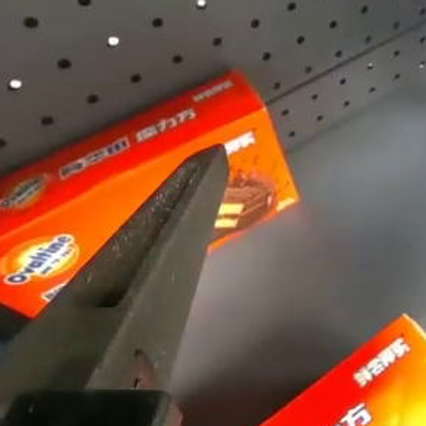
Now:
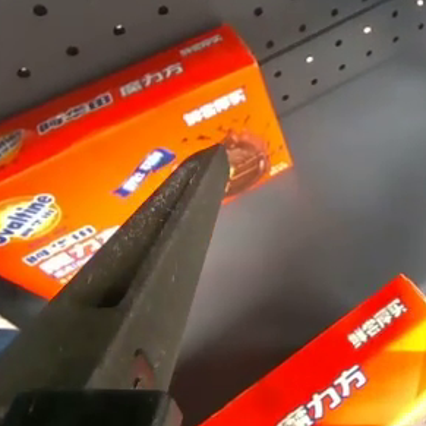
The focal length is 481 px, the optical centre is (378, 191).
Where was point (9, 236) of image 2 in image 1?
[30, 274]
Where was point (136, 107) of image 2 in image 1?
[152, 151]
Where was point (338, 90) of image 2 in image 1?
[343, 125]
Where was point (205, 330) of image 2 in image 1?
[215, 363]
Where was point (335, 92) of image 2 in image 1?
[340, 128]
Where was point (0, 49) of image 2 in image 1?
[26, 99]
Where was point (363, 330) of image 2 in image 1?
[368, 369]
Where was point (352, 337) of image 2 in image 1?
[357, 376]
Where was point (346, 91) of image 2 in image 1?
[350, 127]
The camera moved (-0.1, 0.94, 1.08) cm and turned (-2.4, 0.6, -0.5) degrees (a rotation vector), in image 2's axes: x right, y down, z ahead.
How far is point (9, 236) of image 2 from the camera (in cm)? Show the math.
Match in image 1: (30, 274)
Lens distortion: too large to triangulate
Estimated depth: about 24.0 cm
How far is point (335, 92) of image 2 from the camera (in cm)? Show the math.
Match in image 1: (340, 128)
Lens distortion: small
With the camera's turn undone = (340, 128) rotated by (2.4, -0.6, 0.5) degrees = (335, 107)
Shift in y = 107 - 92 = 15 px
Pixels from centre = 107 - 191 = -84 px
Depth = (focal length * move down - pixels from centre * move ahead) / shift = (481 * 0.94 - (-84) * 1.08) / 15 = (452.14 - (-90.72)) / 15 = 542.86 / 15 = 36.2 cm
